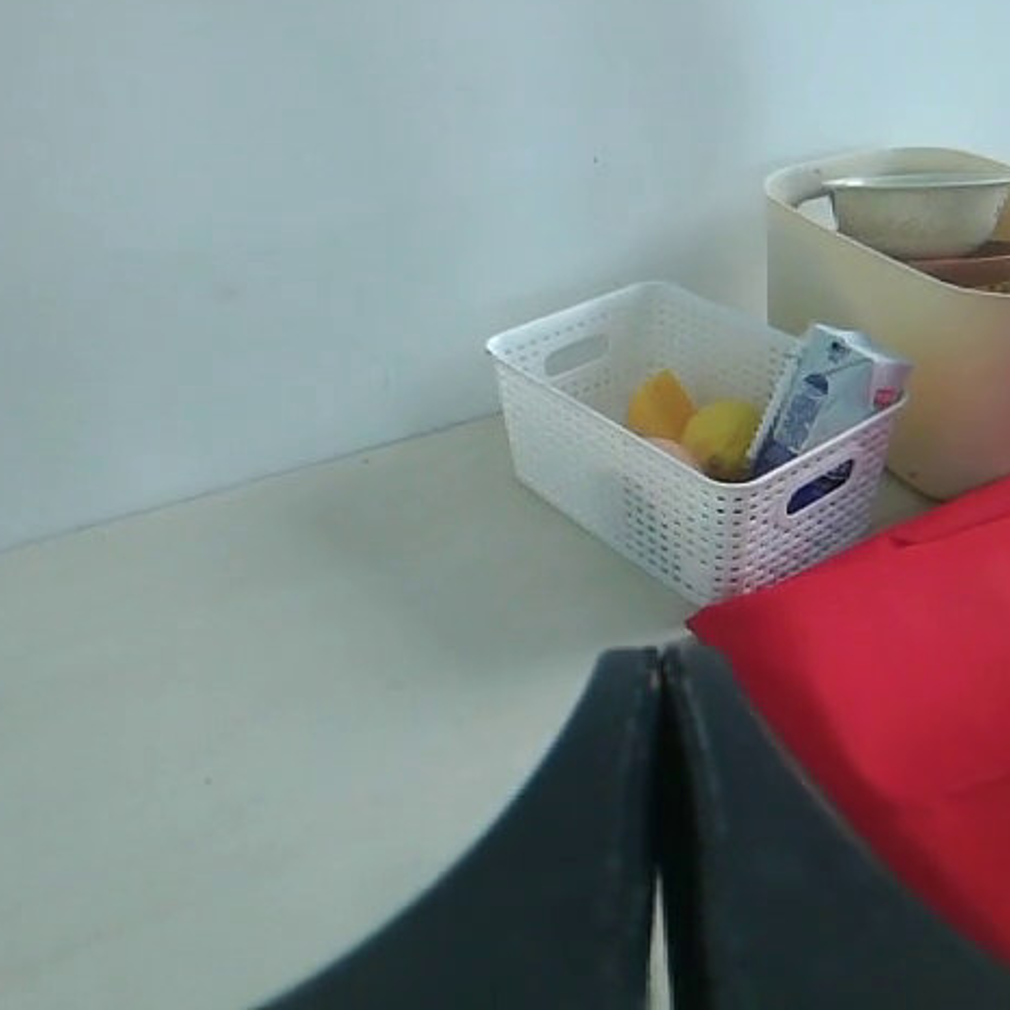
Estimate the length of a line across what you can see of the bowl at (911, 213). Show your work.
Physical span ≈ 10.5 cm
Edges: (835, 214), (1000, 214)
Span in the image = 1000 - 835 = 165 px
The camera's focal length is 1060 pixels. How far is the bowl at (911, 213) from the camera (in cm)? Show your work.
Depth = focal length × physical span / span in the image = 1060 × 10.5 / 165 = 67.5 cm
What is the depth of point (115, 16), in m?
0.514
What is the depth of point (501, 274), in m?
0.689
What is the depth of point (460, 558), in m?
0.603
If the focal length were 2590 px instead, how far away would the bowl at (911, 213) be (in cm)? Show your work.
Depth = focal length × physical span / span in the image = 2590 × 10.5 / 165 = 164.8 cm
